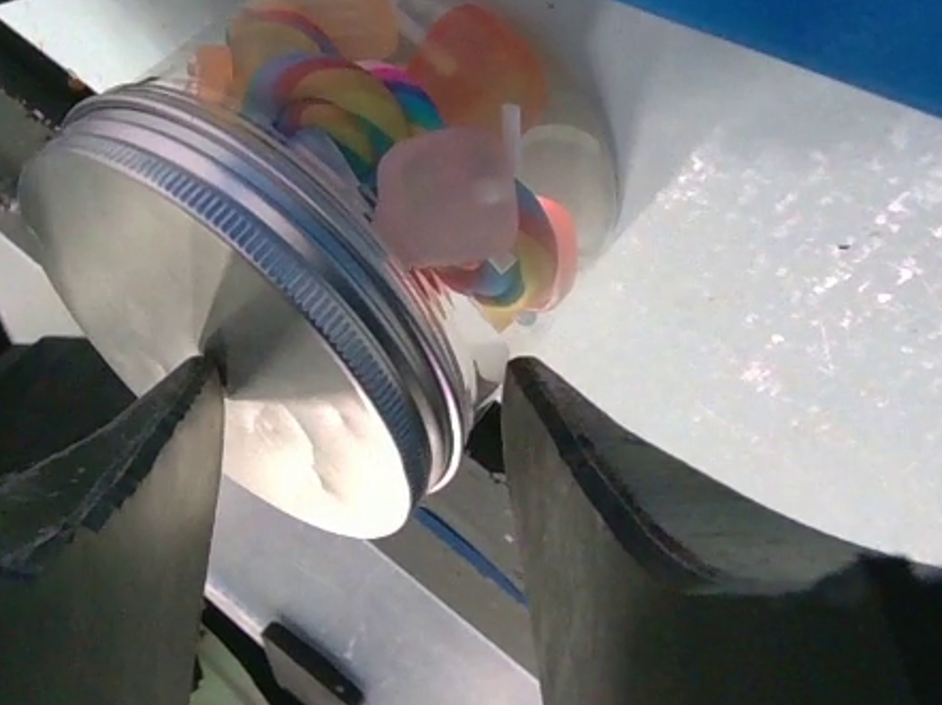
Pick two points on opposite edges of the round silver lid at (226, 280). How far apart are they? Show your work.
True size ≈ 7.2 cm
Edges: (67, 121), (433, 487)
Apparent size = √((433 - 67)² + (487 - 121)²) = 518 px
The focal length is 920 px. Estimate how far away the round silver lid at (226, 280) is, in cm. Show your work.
Distance = focal length × true size / apparent size = 920 × 7.2 / 518 = 12.8 cm
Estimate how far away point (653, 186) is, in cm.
15.2
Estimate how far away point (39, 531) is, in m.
0.079
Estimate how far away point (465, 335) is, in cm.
12.7
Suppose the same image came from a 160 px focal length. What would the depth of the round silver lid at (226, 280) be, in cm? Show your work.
Distance = focal length × true size / apparent size = 160 × 7.2 / 518 = 2.2 cm
